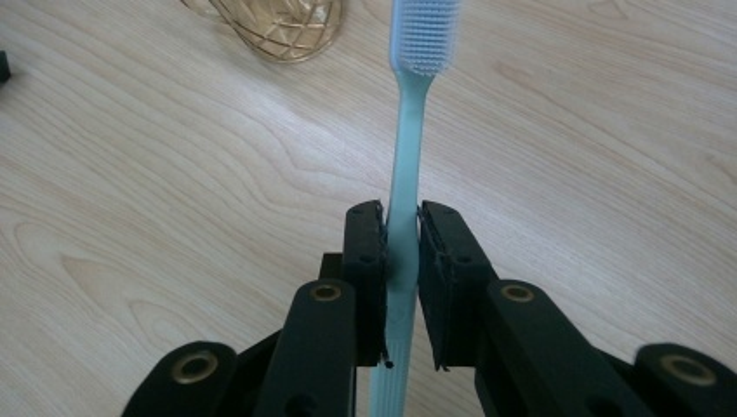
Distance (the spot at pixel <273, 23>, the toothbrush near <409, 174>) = 144 mm.
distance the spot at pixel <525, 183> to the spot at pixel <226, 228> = 170 mm.
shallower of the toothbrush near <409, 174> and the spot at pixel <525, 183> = The toothbrush near <409, 174>.
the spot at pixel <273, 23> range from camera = 195 mm.
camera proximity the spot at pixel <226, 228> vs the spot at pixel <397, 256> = The spot at pixel <397, 256>.
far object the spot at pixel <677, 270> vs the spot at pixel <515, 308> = The spot at pixel <677, 270>.
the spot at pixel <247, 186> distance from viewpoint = 224 mm.
